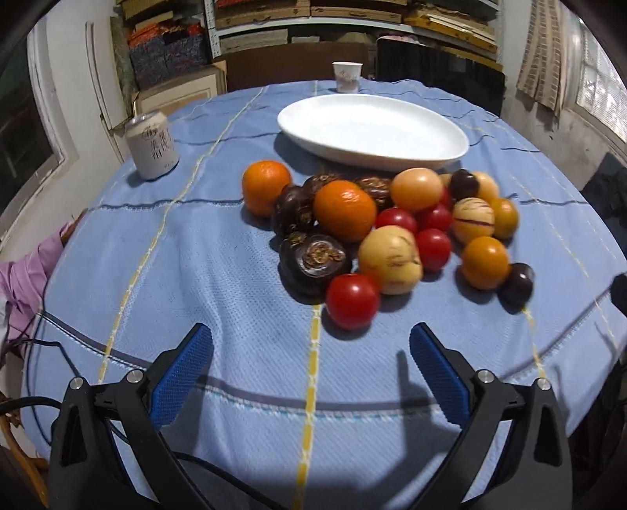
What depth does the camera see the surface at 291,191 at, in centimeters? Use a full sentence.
Measured from the camera, the surface at 291,191 is 16.3 cm away.
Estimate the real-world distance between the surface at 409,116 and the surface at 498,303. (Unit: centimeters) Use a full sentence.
The vector from the surface at 409,116 to the surface at 498,303 has a length of 33.3 cm.
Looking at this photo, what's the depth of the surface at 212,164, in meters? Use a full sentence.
Along the camera's viewing axis, the surface at 212,164 is 0.272 m out.
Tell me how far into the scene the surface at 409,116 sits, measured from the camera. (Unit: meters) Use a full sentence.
The camera is separated from the surface at 409,116 by 0.327 m.
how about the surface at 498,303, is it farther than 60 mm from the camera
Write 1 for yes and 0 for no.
1
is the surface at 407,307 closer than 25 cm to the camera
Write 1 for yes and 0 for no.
1
